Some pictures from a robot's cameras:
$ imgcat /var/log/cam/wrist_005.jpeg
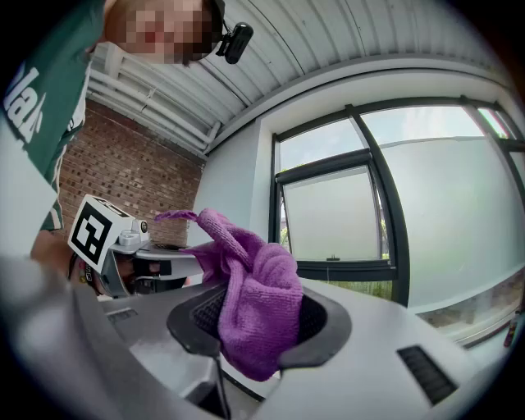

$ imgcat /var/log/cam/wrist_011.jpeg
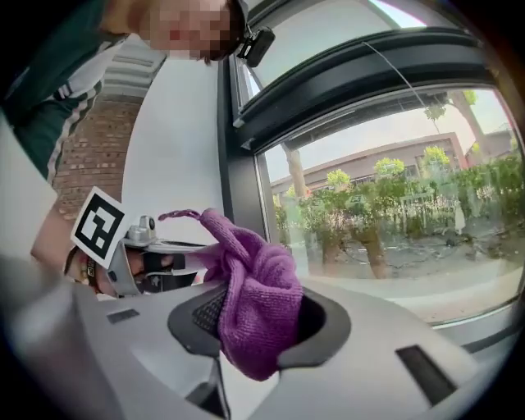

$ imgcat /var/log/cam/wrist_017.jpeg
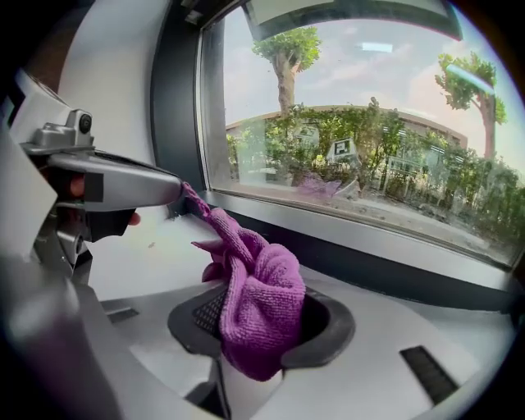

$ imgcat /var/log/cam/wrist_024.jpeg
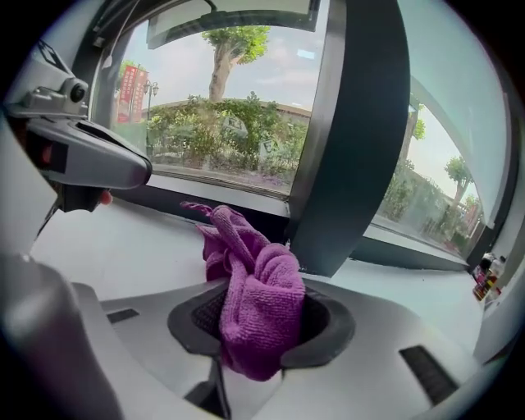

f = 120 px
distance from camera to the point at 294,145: 8 inches
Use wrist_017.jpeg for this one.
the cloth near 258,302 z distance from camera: 3 inches
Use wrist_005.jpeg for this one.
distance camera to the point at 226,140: 62 inches
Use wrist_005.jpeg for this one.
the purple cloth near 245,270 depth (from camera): 4 inches
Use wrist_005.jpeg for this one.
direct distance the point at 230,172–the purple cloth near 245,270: 49 inches
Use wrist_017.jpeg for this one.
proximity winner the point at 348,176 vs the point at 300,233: the point at 300,233
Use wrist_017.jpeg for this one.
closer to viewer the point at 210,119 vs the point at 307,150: the point at 307,150
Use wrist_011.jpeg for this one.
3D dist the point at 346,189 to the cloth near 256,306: 12 inches
